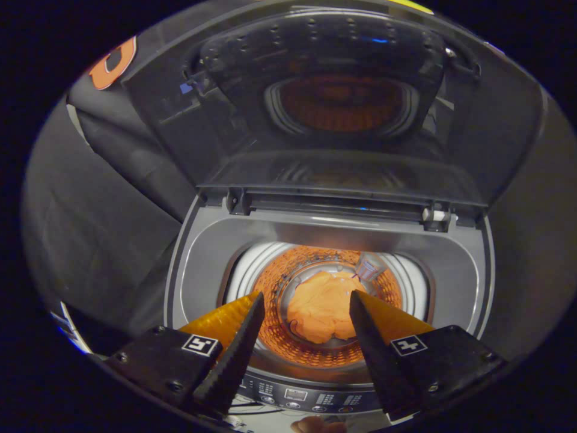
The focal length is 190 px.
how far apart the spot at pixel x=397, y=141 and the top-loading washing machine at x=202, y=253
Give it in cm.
24.8cm
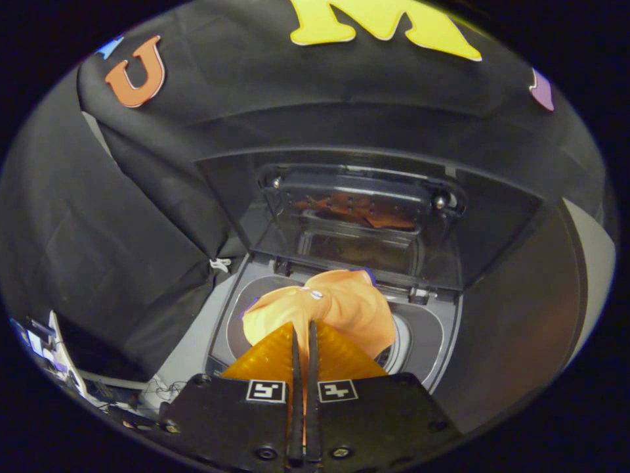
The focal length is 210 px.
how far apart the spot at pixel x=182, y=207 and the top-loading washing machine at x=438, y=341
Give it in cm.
101.4cm
